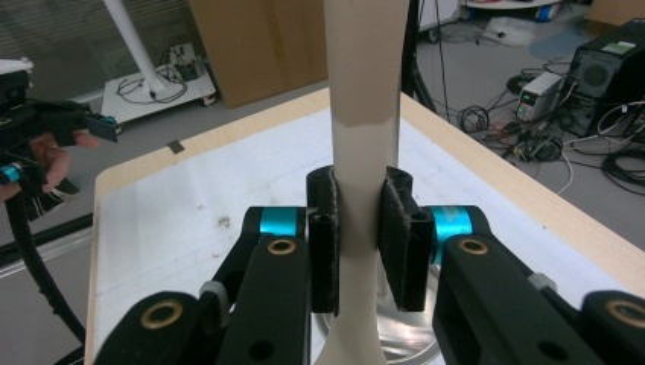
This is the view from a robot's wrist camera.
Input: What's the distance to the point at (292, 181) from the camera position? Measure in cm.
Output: about 49.7cm
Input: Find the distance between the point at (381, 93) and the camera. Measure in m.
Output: about 0.077m
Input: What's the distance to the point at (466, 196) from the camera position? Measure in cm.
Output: about 43.2cm
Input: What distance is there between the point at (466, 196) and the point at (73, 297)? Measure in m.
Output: about 1.369m
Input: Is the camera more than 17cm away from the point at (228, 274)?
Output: no
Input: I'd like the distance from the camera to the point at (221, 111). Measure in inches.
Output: about 77.8in
